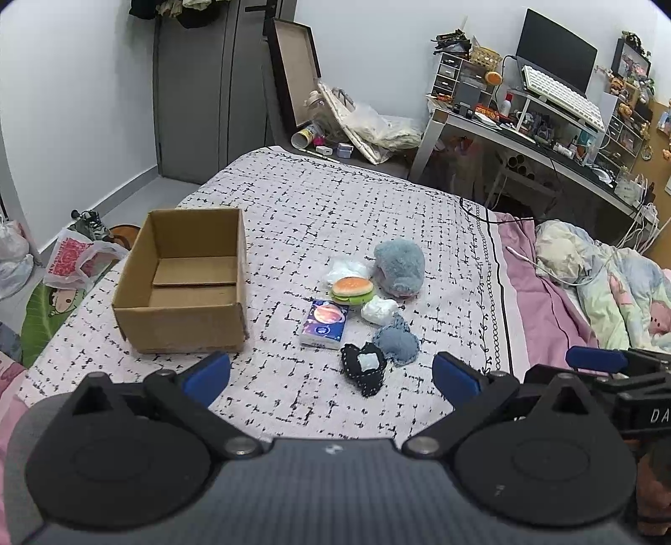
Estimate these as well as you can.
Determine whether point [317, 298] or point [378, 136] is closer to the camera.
Point [317, 298]
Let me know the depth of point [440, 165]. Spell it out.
One hundred nine centimetres
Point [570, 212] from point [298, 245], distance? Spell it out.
One hundred nineteen centimetres
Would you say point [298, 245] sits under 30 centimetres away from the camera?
No
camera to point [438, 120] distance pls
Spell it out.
Seventy-three centimetres
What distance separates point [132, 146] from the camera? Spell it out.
One hundred thirty-one centimetres
